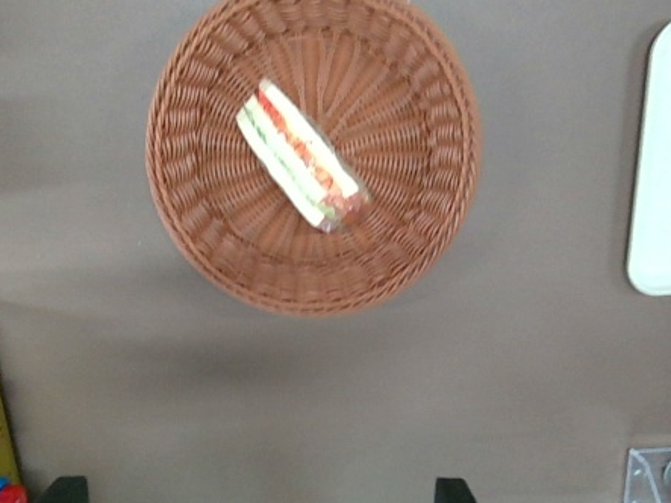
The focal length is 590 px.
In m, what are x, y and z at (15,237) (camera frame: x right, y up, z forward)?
(-0.322, 0.014, 0.579)

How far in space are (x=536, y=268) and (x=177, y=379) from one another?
1.304ft

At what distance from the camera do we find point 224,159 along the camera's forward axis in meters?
0.560

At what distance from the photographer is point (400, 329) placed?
24.53 inches

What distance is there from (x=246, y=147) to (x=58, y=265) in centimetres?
23.1

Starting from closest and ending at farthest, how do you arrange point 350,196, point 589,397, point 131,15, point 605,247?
point 350,196 < point 131,15 < point 605,247 < point 589,397

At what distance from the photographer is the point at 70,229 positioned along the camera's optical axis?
580mm

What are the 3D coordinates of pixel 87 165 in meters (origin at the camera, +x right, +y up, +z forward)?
(-0.242, 0.083, 0.567)

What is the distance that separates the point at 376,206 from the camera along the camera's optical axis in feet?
1.890

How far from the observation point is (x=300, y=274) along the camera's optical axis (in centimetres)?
57.8

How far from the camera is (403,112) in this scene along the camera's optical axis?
55.6 cm

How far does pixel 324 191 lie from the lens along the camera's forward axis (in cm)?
46.2

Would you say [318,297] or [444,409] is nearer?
[318,297]

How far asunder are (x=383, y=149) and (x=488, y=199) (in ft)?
0.395

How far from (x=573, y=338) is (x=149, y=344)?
0.455 m

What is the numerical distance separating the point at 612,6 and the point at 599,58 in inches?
1.73

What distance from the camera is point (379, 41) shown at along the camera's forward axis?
1.749 ft

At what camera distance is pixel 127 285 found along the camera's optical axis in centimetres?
59.6

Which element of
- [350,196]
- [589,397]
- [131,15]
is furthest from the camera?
[589,397]

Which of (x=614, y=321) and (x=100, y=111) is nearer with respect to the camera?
(x=100, y=111)

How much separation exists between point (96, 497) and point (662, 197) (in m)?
0.695

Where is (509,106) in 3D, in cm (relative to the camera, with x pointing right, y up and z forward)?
(16.5, 13.6, 57.8)

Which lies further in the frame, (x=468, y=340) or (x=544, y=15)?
(x=468, y=340)
